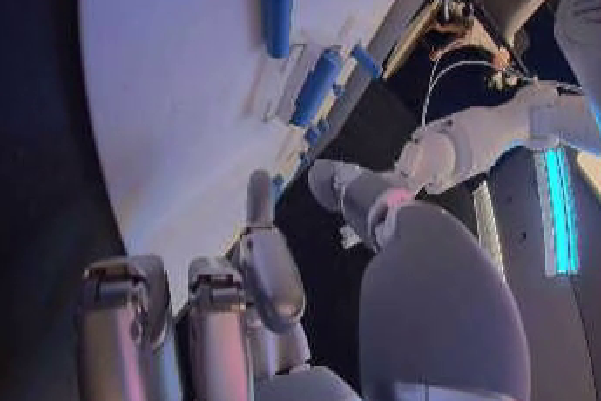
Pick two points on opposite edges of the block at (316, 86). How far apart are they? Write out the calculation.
Physical span ≈ 6.0 cm
Edge pixels: (298, 124), (334, 50)
Span in pixels = √((334 − 298)² + (124 − 50)²) = 82 px
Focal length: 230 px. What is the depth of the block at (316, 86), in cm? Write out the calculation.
Depth = focal length × physical span ÷ span in pixels = 230 × 6.0 ÷ 82 = 16.8 cm
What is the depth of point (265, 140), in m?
0.230
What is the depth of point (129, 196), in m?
0.098
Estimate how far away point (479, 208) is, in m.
2.057
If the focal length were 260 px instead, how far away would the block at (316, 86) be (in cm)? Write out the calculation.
Depth = focal length × physical span ÷ span in pixels = 260 × 6.0 ÷ 82 = 19.0 cm
